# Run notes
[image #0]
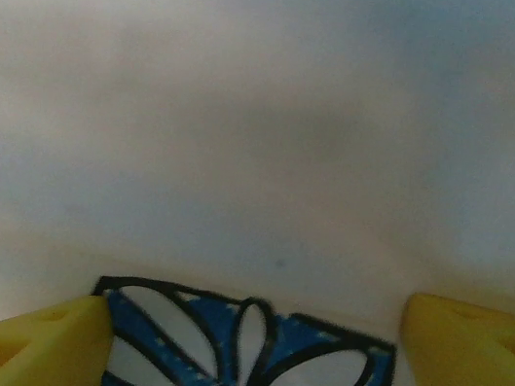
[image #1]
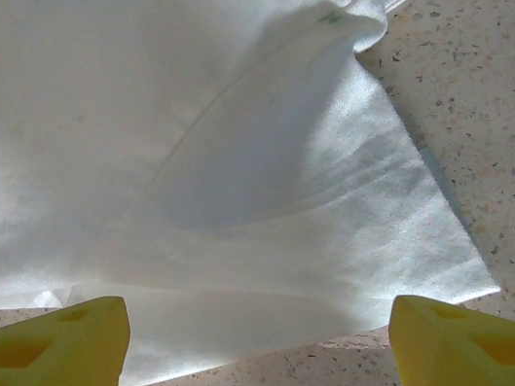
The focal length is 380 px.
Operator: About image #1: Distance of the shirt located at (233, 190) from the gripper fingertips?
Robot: That's about 89 mm.
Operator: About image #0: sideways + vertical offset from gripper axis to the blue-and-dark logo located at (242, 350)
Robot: Jog 4 mm to the left and 11 mm down.
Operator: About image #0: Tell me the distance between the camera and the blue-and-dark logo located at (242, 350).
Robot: Estimated at 97 mm.
